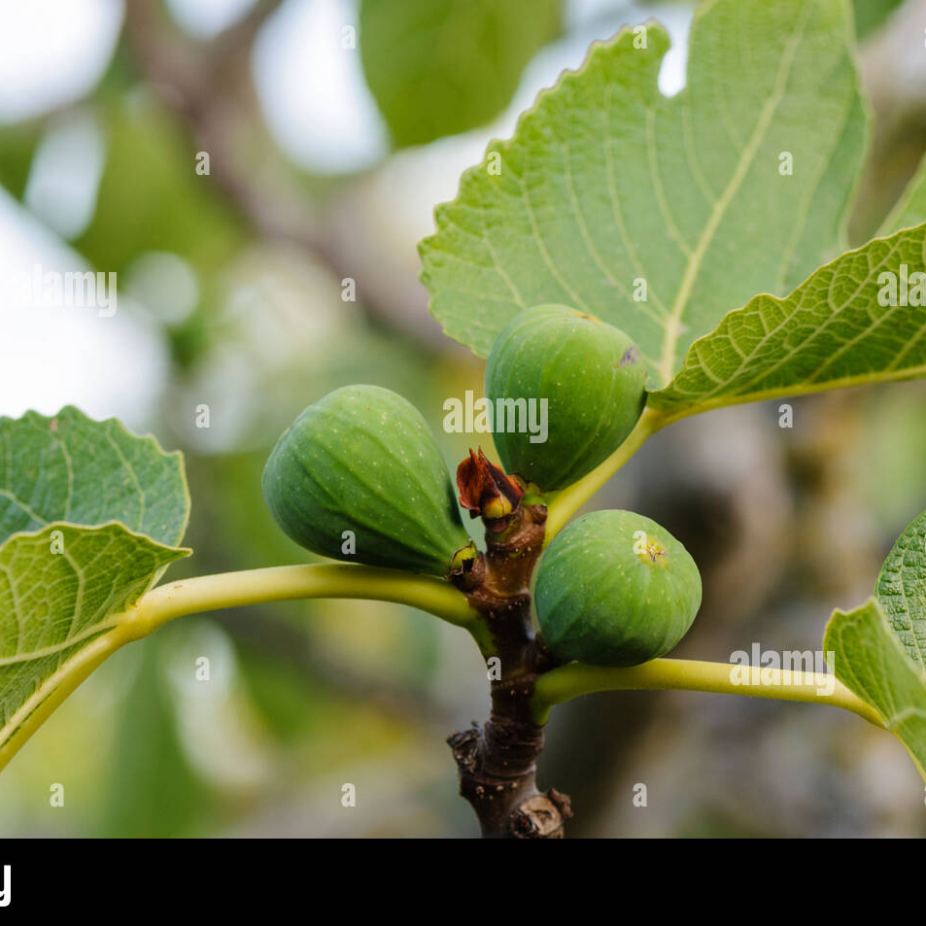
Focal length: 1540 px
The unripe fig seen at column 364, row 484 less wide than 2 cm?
No.
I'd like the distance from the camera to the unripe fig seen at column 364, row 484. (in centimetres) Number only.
28.0
